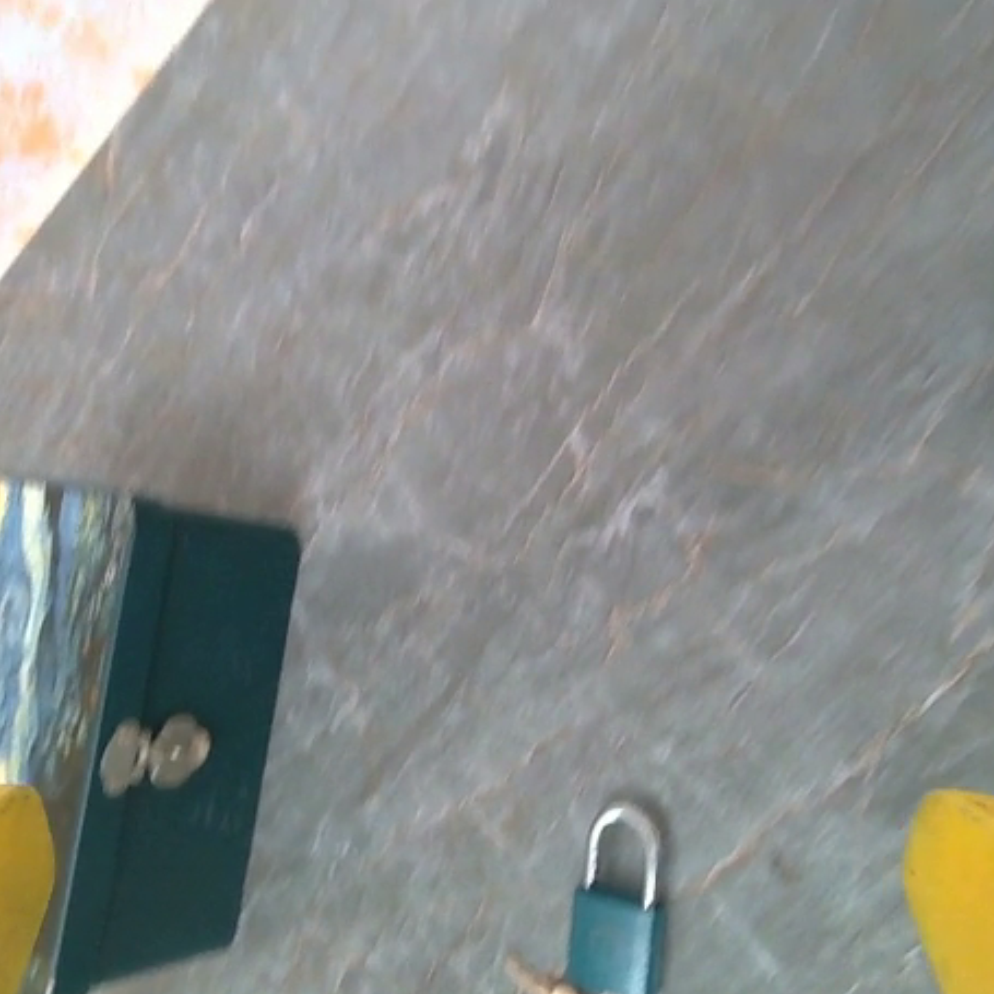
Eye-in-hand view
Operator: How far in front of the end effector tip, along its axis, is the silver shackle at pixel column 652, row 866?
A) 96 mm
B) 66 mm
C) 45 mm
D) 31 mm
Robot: A
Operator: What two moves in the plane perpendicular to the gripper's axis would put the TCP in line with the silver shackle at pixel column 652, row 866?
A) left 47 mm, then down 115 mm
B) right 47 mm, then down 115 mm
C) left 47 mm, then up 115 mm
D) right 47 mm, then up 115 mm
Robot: B
